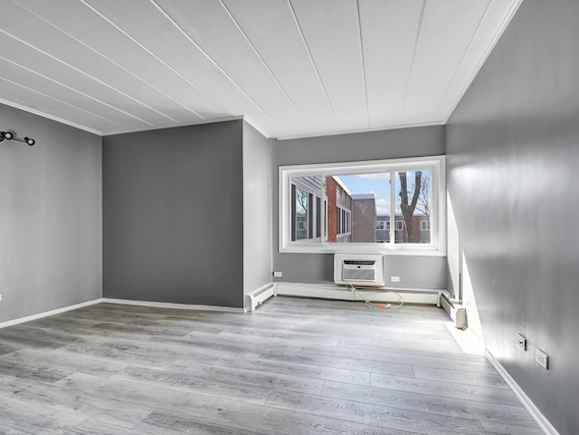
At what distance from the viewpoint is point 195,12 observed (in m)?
1.84

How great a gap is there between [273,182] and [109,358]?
311 cm

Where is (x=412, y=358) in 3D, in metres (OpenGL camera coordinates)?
(1.01, -1.16, -2.33)

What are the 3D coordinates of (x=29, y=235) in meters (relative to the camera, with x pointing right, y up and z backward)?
(-3.07, -0.22, -3.37)

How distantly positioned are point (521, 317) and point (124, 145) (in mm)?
4851

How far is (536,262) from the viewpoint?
1.59m

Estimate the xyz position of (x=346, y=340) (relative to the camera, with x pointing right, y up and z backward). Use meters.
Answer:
(0.54, -1.17, -2.71)

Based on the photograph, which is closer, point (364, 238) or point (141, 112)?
point (141, 112)

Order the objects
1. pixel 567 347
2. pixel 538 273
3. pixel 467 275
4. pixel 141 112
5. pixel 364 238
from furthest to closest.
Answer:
pixel 364 238 → pixel 141 112 → pixel 467 275 → pixel 538 273 → pixel 567 347

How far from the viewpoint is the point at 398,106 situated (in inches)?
134

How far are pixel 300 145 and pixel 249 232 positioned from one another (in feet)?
5.66

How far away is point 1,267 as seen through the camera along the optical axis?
3.10 m

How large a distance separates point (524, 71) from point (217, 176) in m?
3.15

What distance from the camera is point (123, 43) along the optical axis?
7.02 ft

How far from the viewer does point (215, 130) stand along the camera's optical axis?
376 centimetres

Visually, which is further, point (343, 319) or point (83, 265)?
point (83, 265)

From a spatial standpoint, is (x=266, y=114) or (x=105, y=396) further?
(x=266, y=114)

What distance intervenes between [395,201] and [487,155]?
2.01m

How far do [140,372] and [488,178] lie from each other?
10.2ft

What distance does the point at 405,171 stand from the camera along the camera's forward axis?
4.23 meters

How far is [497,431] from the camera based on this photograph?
147 centimetres

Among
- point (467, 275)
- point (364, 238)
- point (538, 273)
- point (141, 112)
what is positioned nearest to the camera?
point (538, 273)

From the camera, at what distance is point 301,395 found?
71.9 inches
